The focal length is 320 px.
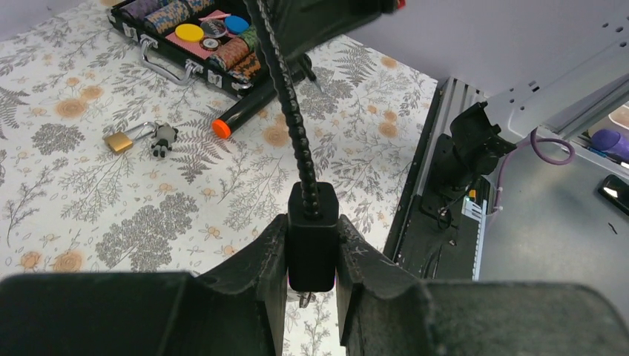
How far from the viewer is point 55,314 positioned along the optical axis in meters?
0.032

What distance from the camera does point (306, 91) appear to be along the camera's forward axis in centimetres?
62.3

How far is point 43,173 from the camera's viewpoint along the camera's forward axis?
420 mm

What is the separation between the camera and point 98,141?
46.4 cm

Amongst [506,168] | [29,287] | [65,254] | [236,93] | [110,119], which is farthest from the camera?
[506,168]

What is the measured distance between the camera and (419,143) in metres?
0.620

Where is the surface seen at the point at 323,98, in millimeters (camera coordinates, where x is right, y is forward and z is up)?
(15, 624, 162)

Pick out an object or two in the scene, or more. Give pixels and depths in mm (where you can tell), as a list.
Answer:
- black cable (294, 111)
- key (165, 135): 481 mm
- marker (245, 111): 521 mm

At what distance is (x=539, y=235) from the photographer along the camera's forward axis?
1.854ft

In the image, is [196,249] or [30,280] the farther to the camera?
[196,249]

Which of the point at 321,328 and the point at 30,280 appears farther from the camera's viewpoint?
the point at 321,328

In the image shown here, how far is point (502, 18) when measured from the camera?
2.092 feet

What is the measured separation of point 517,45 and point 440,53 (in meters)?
0.152

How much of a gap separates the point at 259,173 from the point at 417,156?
29.8 cm

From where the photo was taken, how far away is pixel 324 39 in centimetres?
20.1

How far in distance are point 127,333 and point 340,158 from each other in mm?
530

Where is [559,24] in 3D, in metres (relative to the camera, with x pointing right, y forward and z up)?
(0.471, 0.610, 0.303)

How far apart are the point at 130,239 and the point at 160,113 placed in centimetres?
21.6
